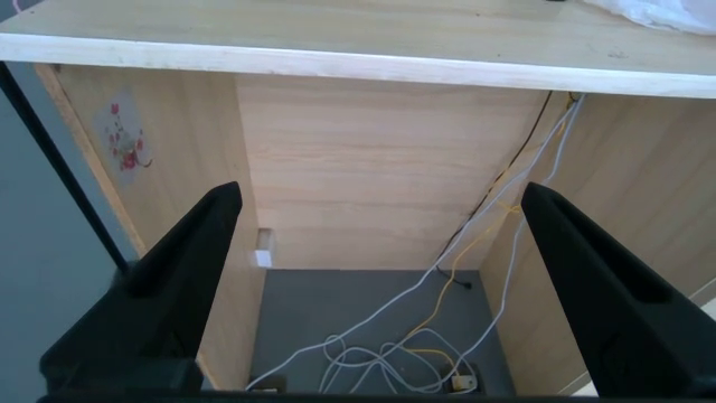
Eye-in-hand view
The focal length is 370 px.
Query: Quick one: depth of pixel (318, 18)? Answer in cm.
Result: 27.0 centimeters.
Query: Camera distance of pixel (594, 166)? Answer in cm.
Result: 77.5 centimeters.
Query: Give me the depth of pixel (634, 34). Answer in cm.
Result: 31.9 centimeters.
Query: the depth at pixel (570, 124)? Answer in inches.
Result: 32.8 inches.
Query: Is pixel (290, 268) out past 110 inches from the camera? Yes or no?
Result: No.
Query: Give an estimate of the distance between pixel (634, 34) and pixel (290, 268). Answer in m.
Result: 1.084 meters.
